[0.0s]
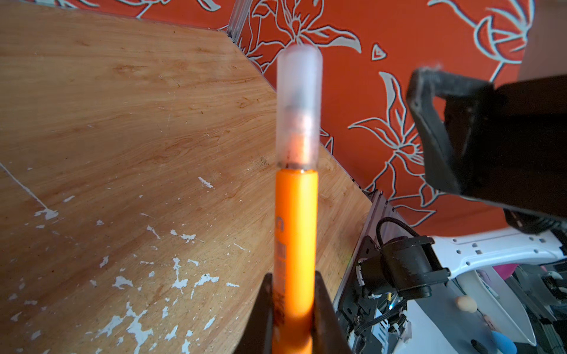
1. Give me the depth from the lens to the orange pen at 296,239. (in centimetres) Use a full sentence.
The orange pen at 296,239 is at a depth of 6.5 centimeters.
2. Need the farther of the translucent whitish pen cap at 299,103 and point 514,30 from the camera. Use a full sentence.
Of the pair the translucent whitish pen cap at 299,103 and point 514,30, the one farther out is point 514,30.
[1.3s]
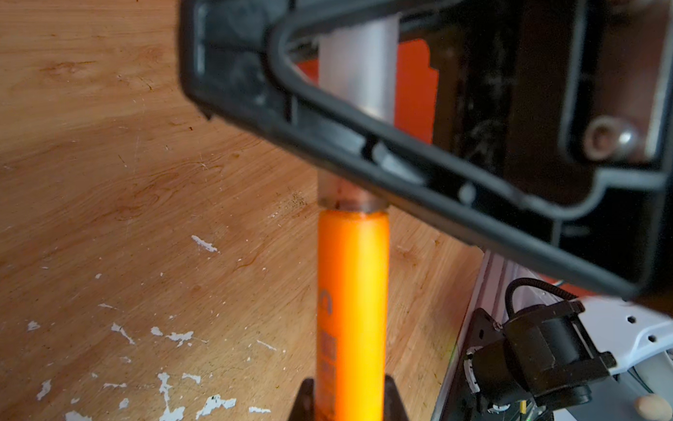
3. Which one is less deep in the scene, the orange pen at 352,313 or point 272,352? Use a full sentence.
In the depth comparison of the orange pen at 352,313 and point 272,352, the closer one is the orange pen at 352,313.
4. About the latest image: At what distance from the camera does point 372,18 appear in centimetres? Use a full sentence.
The distance between the camera and point 372,18 comes out to 5.1 centimeters.
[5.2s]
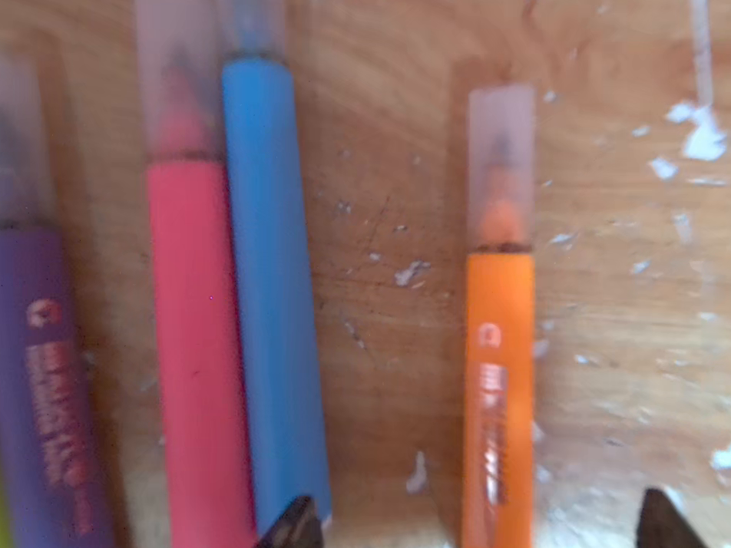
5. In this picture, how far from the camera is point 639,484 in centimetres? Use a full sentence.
The distance between the camera and point 639,484 comes out to 12.3 centimeters.
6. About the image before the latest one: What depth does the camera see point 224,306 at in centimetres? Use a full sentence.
Point 224,306 is at a depth of 31.5 centimeters.
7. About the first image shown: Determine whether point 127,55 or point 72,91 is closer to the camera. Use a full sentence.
Comparing how far point 127,55 and point 72,91 are from the camera, the nearer is point 72,91.
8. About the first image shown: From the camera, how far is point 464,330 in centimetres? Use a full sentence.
The estimated depth of point 464,330 from the camera is 51.0 centimeters.
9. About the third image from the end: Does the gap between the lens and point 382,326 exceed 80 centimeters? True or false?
False.
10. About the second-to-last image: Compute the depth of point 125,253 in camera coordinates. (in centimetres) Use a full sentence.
The estimated depth of point 125,253 from the camera is 30.0 centimeters.
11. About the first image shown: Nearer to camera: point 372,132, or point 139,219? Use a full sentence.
Point 372,132 and point 139,219 differ in depth, and the closer of them is point 139,219.
